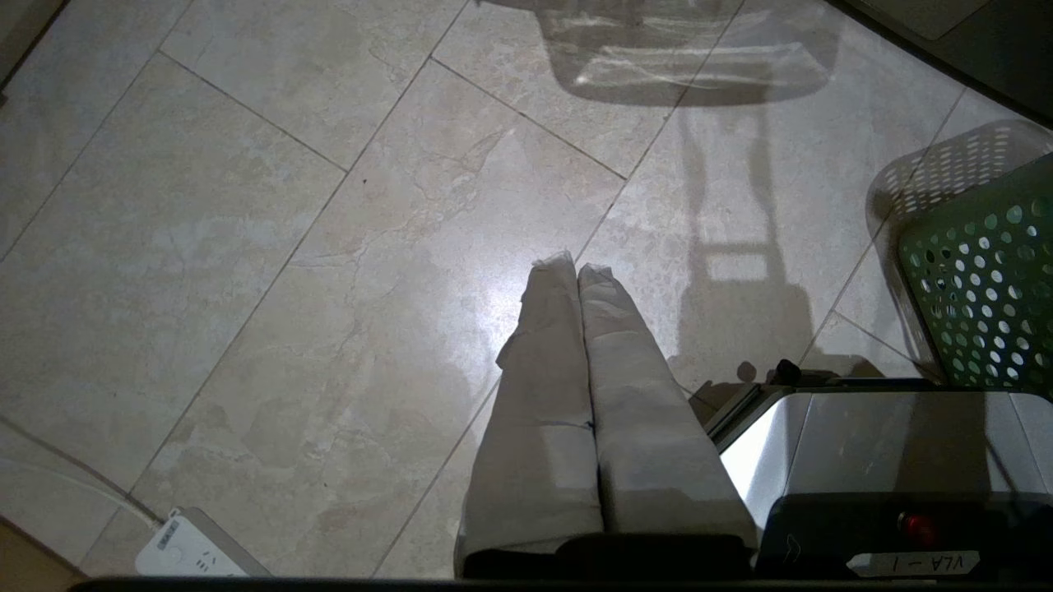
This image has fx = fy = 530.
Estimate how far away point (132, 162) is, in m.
0.763
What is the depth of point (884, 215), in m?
0.759
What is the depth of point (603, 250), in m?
0.754
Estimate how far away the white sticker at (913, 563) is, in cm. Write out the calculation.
Real size ≈ 12.1 cm
Edges: (848, 566), (978, 562)
Apparent size = sqrt((978 - 848)^2 + (566 - 562)^2) = 130 px
Depth = focal length * real size / apparent size = 530 * 12.1 / 130 = 49.3 cm
